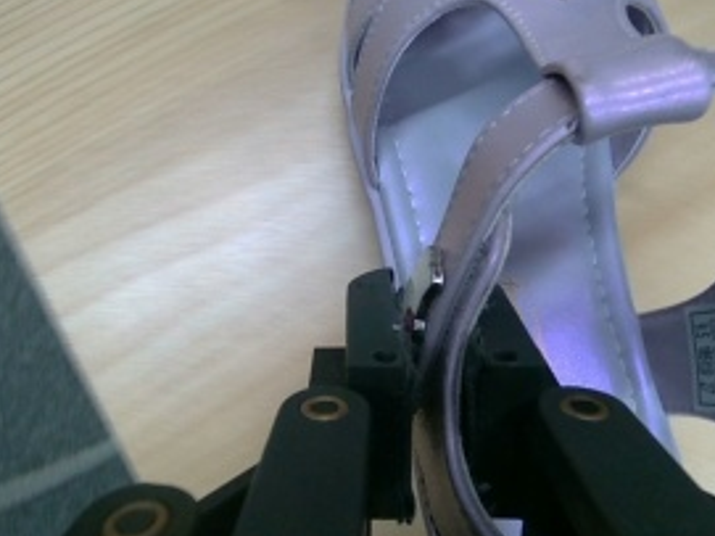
checking depth order, the point at x=43, y=91 or the sandal at x=605, y=217 nearer the camera? -> sandal at x=605, y=217
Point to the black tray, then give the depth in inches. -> black tray not visible
Depth of the point at x=101, y=360 from the viewer in inches? Number only. -> 6.5
How far is the point at x=647, y=275 to the point at x=294, y=83 in inches? Number only. -> 4.7
